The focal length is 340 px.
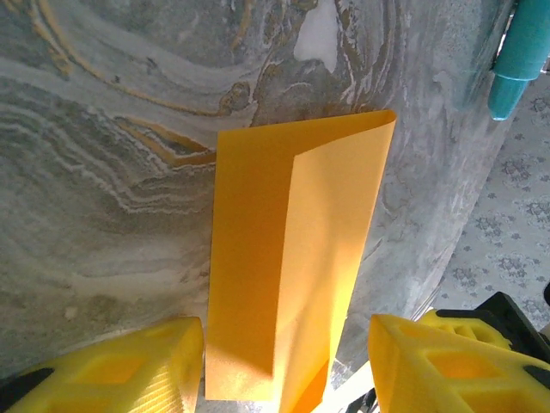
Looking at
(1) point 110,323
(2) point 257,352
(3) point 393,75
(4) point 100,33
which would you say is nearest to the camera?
(4) point 100,33

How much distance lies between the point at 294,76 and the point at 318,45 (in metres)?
0.012

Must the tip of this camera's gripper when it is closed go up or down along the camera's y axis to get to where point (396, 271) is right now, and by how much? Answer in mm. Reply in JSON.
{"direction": "down", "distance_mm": 21}

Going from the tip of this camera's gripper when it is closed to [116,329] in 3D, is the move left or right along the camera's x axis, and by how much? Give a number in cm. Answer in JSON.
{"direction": "left", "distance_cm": 3.9}

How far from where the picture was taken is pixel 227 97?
76mm

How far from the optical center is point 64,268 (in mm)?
62

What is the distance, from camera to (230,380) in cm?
11.6

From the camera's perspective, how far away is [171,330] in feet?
0.263

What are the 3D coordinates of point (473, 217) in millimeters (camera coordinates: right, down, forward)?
(389, 20, 672)

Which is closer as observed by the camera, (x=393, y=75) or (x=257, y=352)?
(x=257, y=352)

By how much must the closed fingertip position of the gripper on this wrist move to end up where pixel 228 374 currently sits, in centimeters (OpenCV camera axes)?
(-1.9, 2.2, 2.1)

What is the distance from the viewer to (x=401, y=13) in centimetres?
12.2

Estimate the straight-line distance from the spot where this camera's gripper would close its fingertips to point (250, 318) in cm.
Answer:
1.4

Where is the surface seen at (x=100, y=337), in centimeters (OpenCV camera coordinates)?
(-4.0, 2.9, 7.5)

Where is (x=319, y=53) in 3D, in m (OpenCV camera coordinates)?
(0.011, -0.043, 0.095)

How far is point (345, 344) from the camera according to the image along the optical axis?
0.844 feet

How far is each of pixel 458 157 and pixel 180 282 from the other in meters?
0.301

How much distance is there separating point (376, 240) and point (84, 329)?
0.567 ft

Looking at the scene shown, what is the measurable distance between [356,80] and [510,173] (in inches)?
25.64

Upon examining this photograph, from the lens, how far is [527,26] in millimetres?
240

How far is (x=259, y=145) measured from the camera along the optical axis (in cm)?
8.0

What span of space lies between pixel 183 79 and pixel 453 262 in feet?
2.487

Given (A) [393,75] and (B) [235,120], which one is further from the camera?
(A) [393,75]

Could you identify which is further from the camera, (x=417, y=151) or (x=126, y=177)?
(x=417, y=151)

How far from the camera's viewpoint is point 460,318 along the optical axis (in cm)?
18.8

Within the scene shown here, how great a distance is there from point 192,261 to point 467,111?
262mm

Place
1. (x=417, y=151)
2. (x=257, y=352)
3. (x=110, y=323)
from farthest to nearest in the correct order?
1. (x=417, y=151)
2. (x=257, y=352)
3. (x=110, y=323)
